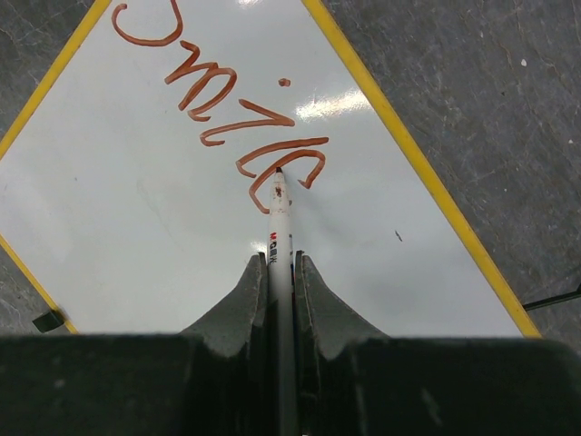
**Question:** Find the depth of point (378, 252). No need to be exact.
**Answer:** Estimated at 18 centimetres.

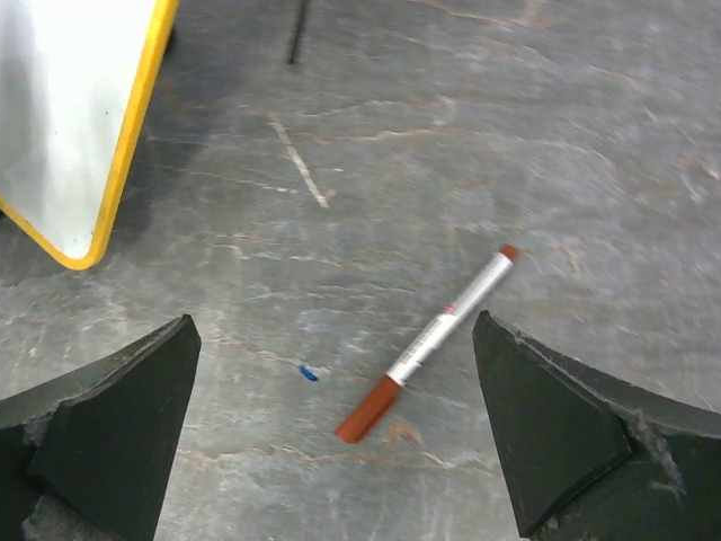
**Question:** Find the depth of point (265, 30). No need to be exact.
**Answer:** Estimated at 31 centimetres.

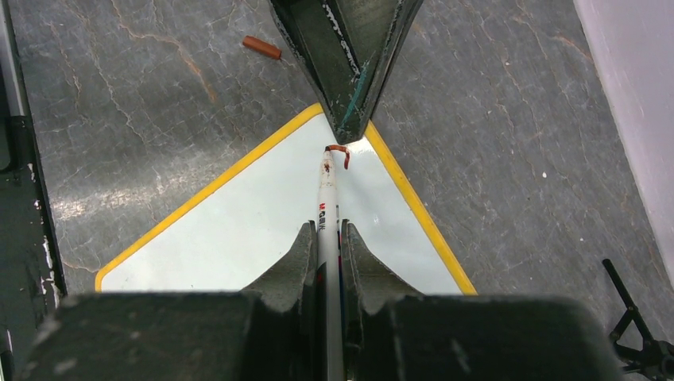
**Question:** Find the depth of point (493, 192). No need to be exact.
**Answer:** Estimated at 43 centimetres.

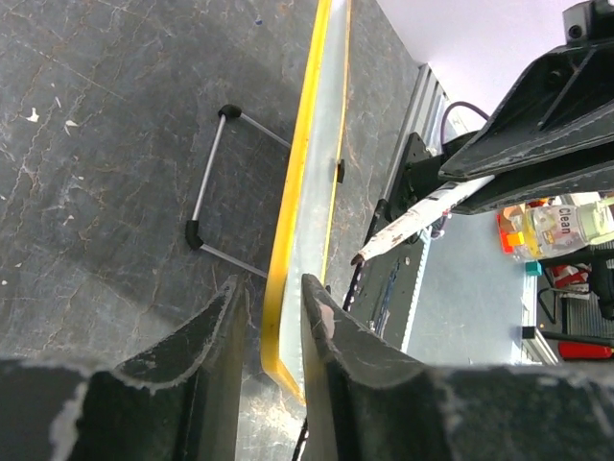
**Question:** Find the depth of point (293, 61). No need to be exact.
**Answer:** Estimated at 51 centimetres.

